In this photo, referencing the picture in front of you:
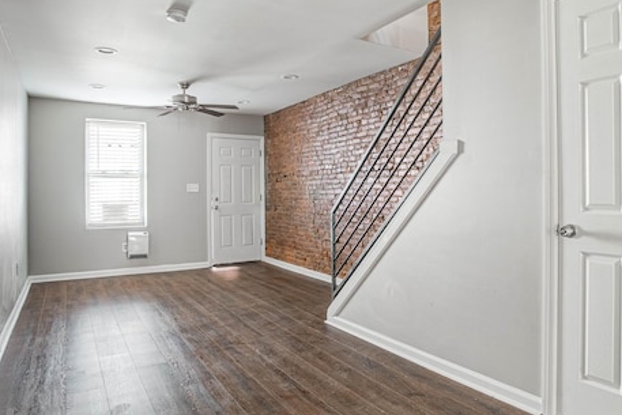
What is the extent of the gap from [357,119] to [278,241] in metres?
2.89

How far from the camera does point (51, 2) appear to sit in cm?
324

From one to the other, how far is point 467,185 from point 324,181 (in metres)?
3.46

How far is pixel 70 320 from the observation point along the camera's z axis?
15.2 ft

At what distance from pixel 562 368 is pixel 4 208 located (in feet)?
14.5

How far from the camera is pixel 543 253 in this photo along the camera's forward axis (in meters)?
2.24

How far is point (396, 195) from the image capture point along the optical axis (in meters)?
4.62

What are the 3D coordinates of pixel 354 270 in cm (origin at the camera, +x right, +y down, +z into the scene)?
(38, 53, 379)

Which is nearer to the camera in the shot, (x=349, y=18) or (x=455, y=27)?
(x=455, y=27)

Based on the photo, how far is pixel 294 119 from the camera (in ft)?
22.6

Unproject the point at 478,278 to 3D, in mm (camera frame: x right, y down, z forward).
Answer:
(1019, 428, 2633)

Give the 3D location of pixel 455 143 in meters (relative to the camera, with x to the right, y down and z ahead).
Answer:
(0.92, -0.41, 2.74)

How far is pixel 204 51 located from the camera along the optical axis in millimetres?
4287

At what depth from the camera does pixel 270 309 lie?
4727mm

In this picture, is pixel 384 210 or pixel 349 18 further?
pixel 384 210

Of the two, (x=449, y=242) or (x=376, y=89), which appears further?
(x=376, y=89)

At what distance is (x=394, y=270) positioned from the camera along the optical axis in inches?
132

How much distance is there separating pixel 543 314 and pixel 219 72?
13.6 feet

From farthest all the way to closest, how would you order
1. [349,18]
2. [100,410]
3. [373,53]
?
[373,53], [349,18], [100,410]

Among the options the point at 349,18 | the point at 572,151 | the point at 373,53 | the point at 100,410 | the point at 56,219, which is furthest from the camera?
the point at 56,219

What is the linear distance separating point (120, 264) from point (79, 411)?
4645mm

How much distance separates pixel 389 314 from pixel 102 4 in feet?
9.99

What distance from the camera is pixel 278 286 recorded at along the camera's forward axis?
19.2ft
